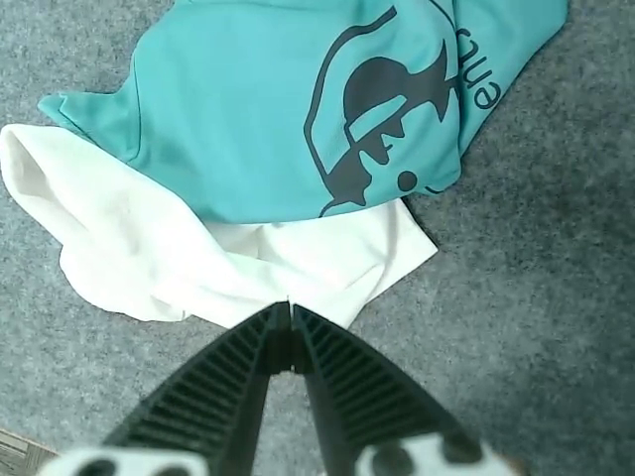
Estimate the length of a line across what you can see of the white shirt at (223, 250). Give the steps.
True span ≈ 17.6 cm
Edges: (21, 208), (391, 285)
Span in the image = √((391 − 21)² + (285 − 208)²) = 378 px
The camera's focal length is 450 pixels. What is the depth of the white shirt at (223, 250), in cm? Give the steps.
Depth = focal length × true span / span in the image = 450 × 17.6 / 378 = 21.0 cm
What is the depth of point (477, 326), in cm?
23.9
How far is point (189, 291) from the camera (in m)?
0.215
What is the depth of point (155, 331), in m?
0.269
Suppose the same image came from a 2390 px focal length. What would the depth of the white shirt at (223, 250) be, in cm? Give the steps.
Depth = focal length × true span / span in the image = 2390 × 17.6 / 378 = 111.3 cm
